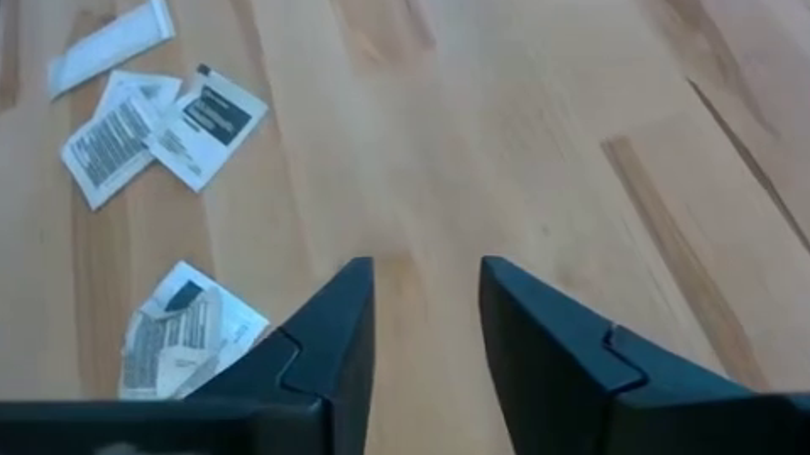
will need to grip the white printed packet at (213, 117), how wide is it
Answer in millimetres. About 55 mm.
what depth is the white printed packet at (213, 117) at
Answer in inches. About 11.3 in.
